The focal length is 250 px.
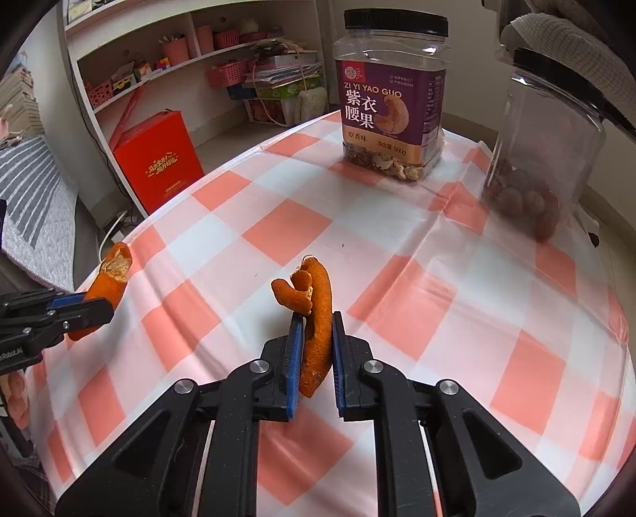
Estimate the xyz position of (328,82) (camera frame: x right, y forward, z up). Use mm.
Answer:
(49, 949, 846)

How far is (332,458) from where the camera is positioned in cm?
9.5

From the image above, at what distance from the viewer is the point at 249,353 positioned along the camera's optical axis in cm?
13.6

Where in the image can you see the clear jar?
(545, 158)

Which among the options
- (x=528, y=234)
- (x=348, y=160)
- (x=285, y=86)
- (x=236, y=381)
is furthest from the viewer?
(x=285, y=86)

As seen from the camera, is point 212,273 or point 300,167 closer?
point 212,273

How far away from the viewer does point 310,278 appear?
11.9 centimetres

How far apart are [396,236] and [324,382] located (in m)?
0.117

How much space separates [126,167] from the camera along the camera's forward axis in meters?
0.542

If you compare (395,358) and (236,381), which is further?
(395,358)

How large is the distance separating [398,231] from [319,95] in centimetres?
104.8

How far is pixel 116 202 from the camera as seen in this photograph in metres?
0.752

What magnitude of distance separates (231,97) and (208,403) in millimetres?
1400

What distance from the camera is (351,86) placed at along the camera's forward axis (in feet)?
0.578

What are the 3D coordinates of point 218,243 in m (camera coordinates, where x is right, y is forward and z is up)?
(-0.085, 0.198, 0.014)

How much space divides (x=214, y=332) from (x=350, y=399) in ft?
0.367

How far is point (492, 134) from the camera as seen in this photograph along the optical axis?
736mm

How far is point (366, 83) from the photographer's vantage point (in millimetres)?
165

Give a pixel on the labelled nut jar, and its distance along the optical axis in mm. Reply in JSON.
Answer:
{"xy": [392, 99], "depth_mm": 163}
